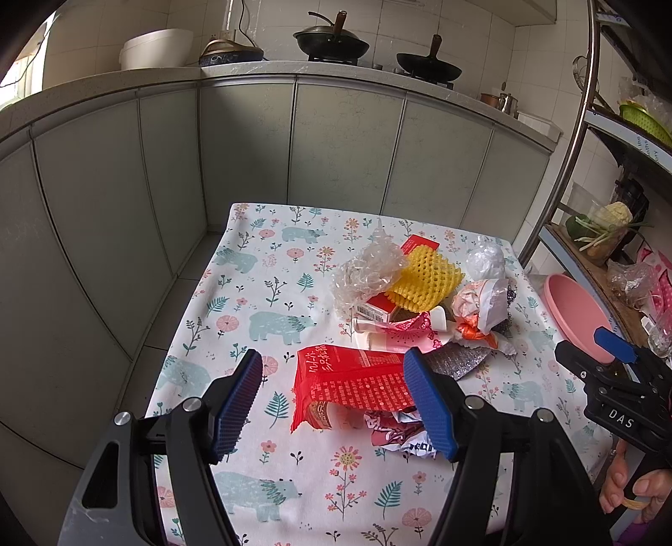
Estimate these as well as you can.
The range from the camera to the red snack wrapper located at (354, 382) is 16.2 cm.
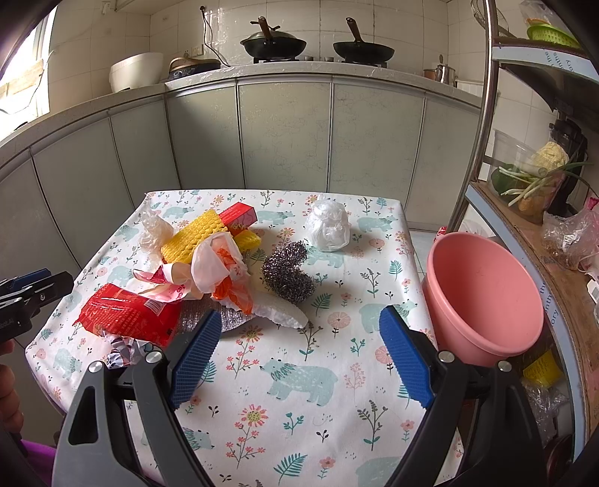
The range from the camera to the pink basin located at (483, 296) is 32.8 cm.
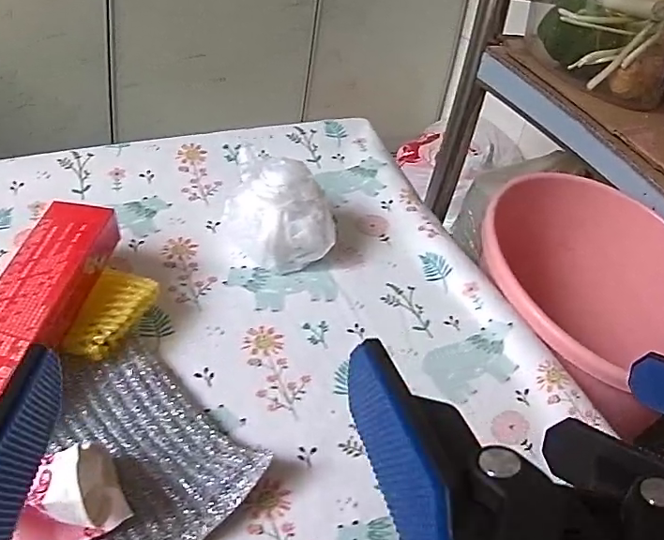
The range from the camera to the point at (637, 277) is 47.8 cm.
